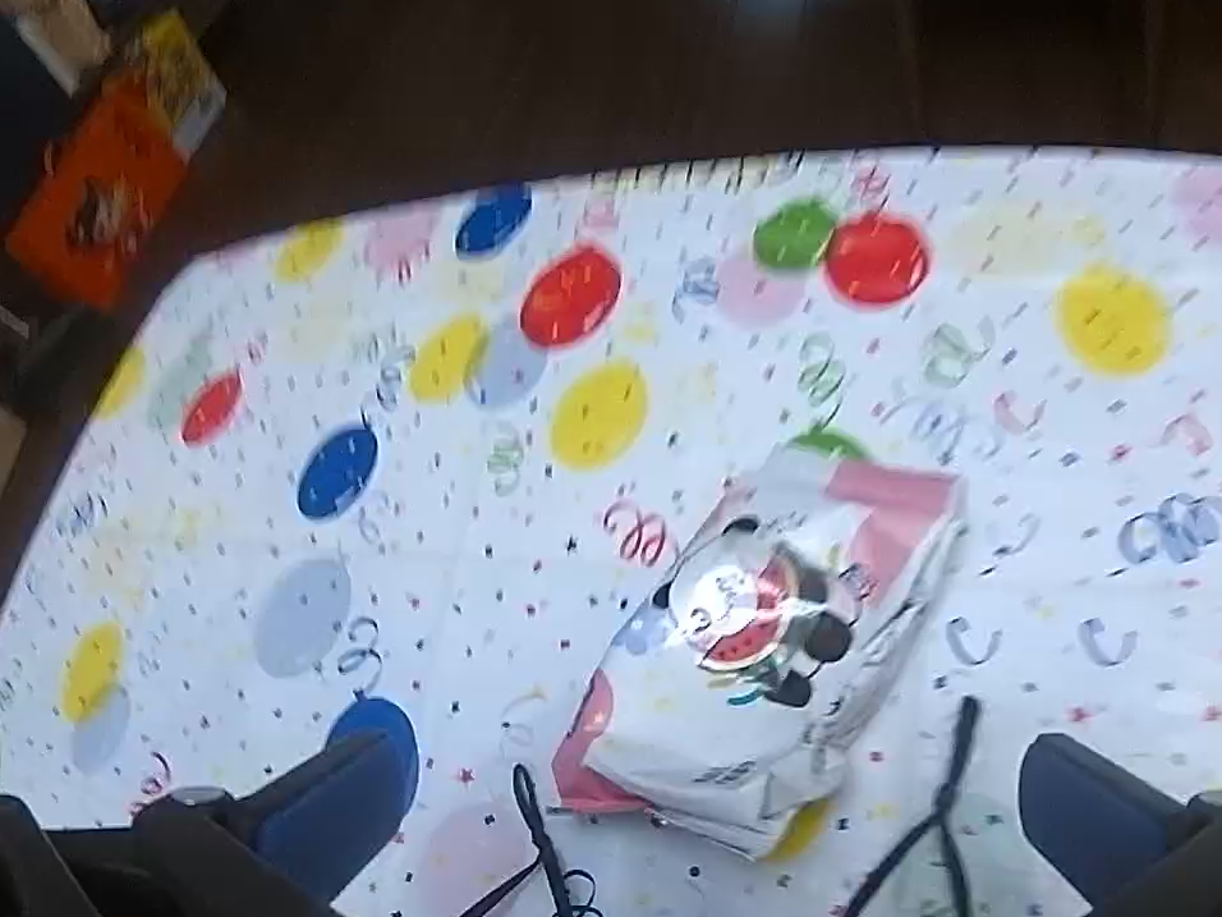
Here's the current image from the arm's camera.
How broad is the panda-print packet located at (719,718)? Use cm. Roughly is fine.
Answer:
It measures about 7 cm.
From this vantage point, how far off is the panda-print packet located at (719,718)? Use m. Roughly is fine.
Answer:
I'd estimate 0.25 m.
